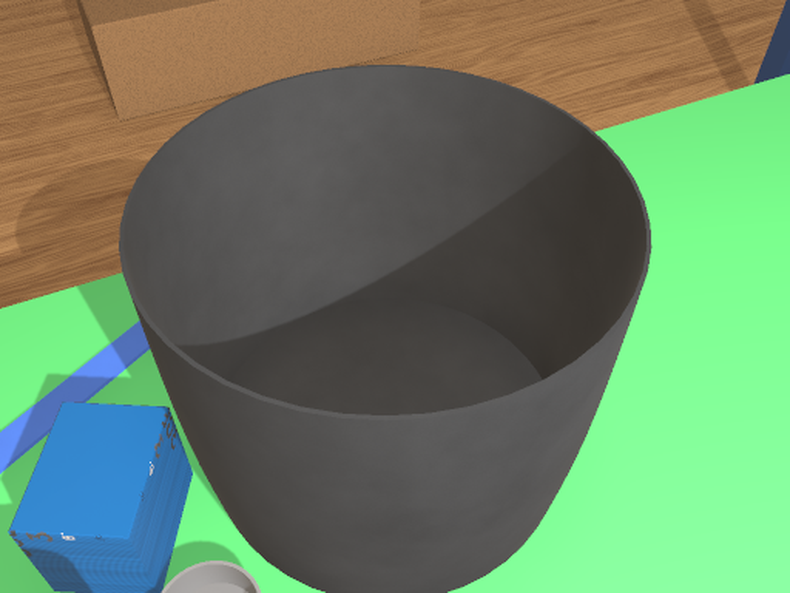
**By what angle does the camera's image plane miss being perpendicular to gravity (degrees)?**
43

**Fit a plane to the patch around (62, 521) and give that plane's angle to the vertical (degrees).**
90

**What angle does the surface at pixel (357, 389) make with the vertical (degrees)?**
90

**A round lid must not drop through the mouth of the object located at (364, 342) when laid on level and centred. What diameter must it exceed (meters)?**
0.237

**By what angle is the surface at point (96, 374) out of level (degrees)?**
0

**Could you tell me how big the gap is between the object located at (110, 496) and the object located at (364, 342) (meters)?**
0.006

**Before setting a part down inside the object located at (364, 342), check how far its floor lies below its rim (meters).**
0.185

